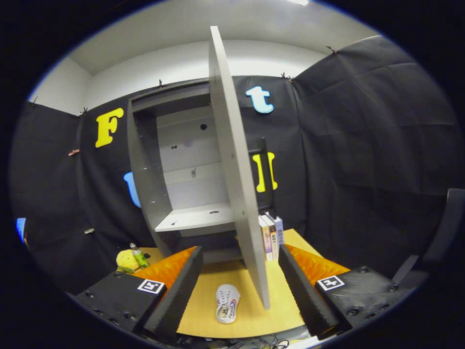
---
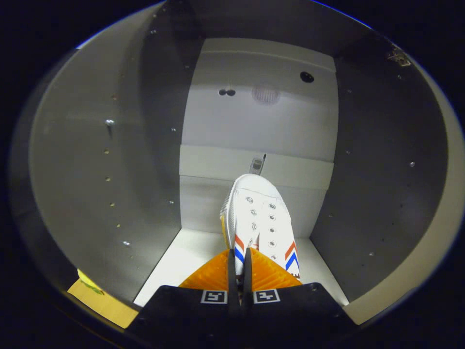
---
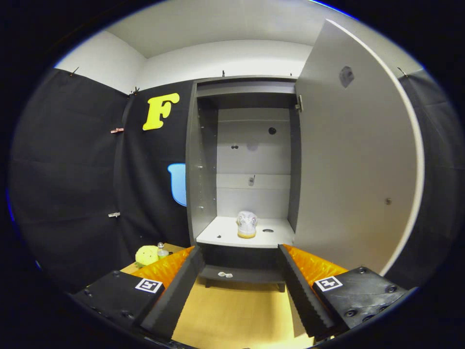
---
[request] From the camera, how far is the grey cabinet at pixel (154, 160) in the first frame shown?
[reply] Somewhere near 73.0 cm.
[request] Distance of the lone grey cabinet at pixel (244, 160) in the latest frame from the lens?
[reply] Somewhere near 75.1 cm.
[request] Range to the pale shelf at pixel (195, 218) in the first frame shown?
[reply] That's 63.8 cm.
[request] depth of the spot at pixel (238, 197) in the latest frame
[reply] Roughly 75.8 cm.
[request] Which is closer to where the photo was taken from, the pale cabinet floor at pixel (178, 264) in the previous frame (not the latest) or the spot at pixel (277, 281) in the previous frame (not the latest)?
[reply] The spot at pixel (277, 281) in the previous frame (not the latest) is the nearer one.
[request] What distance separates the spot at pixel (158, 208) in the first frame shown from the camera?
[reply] About 65.6 cm from the camera.
